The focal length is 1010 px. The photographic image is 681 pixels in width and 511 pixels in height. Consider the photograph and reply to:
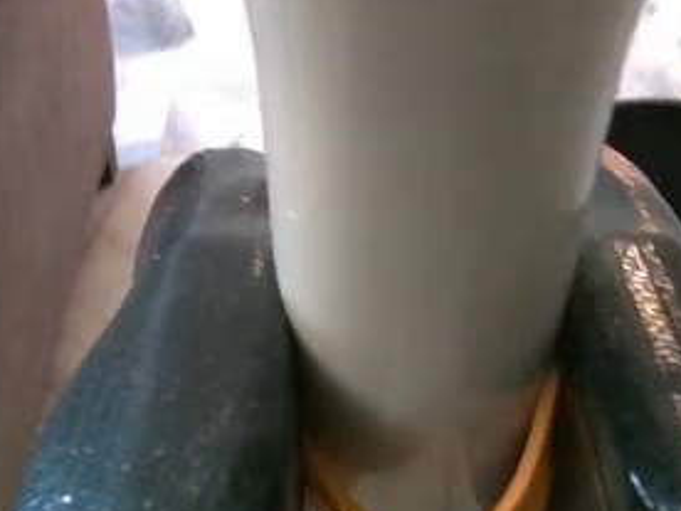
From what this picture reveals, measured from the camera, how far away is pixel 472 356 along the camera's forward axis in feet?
0.222

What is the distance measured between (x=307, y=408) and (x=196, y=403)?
16mm

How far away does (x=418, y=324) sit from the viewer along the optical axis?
65mm

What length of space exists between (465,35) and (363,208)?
0.039ft

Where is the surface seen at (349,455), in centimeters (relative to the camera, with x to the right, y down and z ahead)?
(0.1, 1.4, 7.5)

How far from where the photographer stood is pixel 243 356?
0.063m

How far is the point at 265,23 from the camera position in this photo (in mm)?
60

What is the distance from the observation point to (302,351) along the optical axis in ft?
0.230

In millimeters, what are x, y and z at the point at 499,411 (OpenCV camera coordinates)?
(11, 11, 72)

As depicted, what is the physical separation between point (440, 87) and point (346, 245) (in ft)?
0.037

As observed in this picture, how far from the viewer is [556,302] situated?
0.069 metres

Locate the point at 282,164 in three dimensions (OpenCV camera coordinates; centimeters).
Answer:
(-0.4, -0.6, 6.2)

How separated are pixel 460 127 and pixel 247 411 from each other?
0.021m

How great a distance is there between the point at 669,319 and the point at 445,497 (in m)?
0.022

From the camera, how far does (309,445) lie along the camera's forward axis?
0.250ft

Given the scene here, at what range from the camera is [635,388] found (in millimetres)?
63

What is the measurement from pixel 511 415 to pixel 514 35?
2.8 cm

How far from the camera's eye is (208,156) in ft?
0.313
